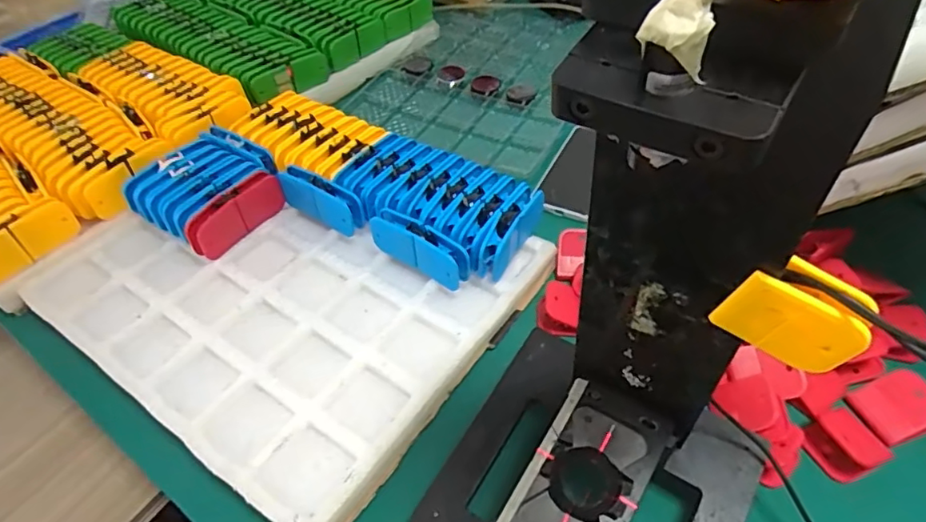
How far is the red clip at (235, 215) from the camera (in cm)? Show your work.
Edges: (191, 248), (278, 181)
Actual span ~ 11.7 cm
Span in the image = sqrt((278 - 191)**2 + (248 - 181)**2) = 110 px
Focal length ~ 560 px
Distance from the camera = focal length * actual span / span in the image = 560 * 11.7 / 110 = 59.6 cm
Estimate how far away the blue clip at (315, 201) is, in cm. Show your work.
Edges: (277, 176), (365, 220)
Actual span ~ 10.8 cm
Span in the image = sqrt((365 - 277)**2 + (220 - 176)**2) = 98 px
Distance from the camera = focal length * actual span / span in the image = 560 * 10.8 / 98 = 61.7 cm
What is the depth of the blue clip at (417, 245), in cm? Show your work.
Edges: (370, 219), (468, 274)
Actual span ~ 11.3 cm
Span in the image = sqrt((468 - 370)**2 + (274 - 219)**2) = 112 px
Distance from the camera = focal length * actual span / span in the image = 560 * 11.3 / 112 = 56.5 cm
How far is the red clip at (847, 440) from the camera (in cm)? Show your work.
Edges: (817, 416), (867, 474)
Actual span ~ 6.1 cm
Span in the image = sqrt((867 - 817)**2 + (474 - 416)**2) = 77 px
Distance from the camera = focal length * actual span / span in the image = 560 * 6.1 / 77 = 44.4 cm
